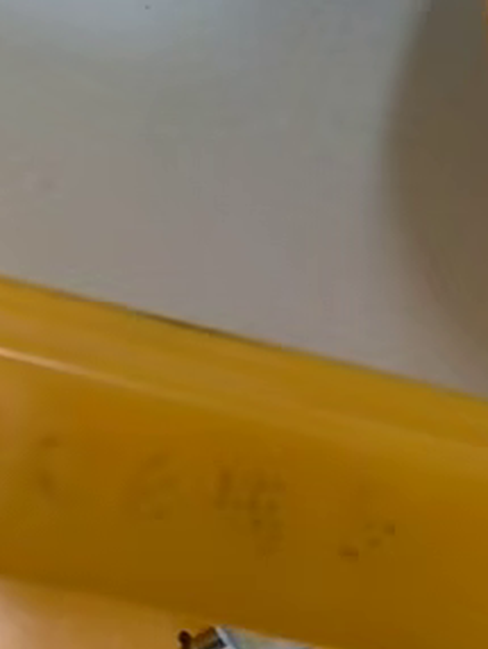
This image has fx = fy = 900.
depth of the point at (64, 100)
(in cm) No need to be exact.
11 cm.
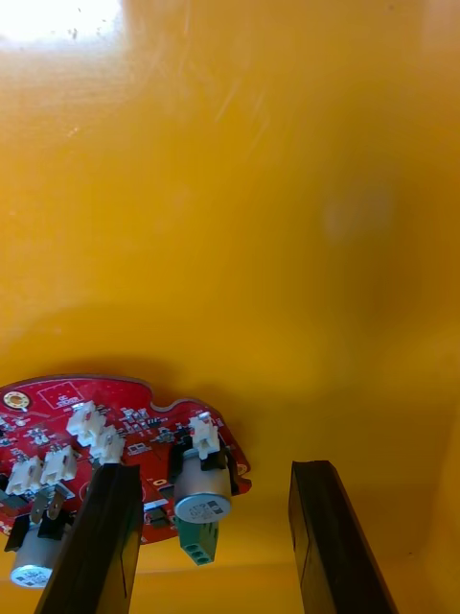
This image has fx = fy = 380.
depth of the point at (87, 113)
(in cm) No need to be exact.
8 cm.
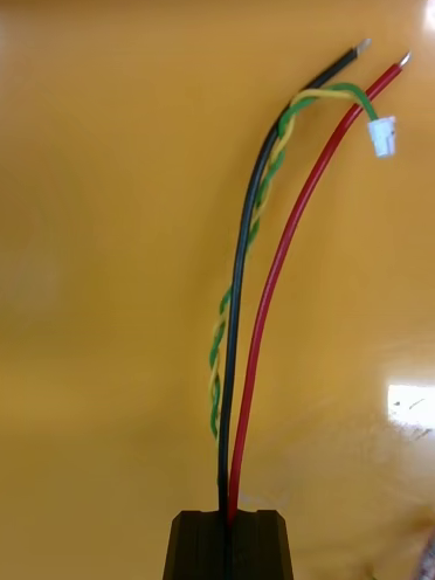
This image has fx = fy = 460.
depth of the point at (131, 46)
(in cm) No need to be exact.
8 cm.
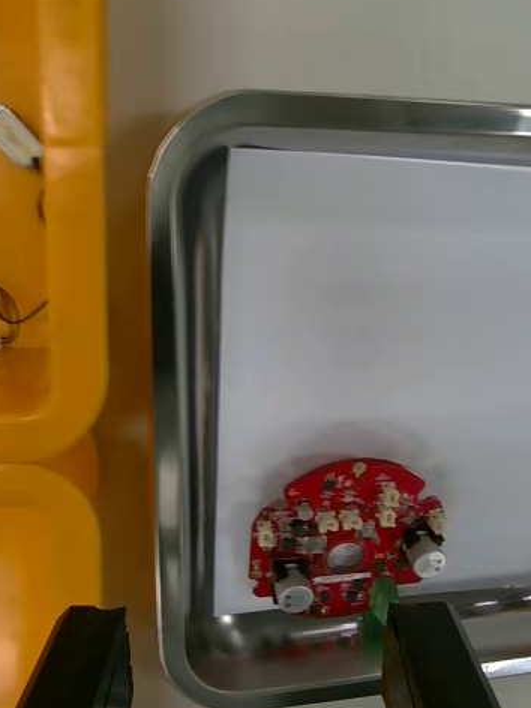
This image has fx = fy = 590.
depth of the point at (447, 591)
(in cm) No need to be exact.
30 cm.
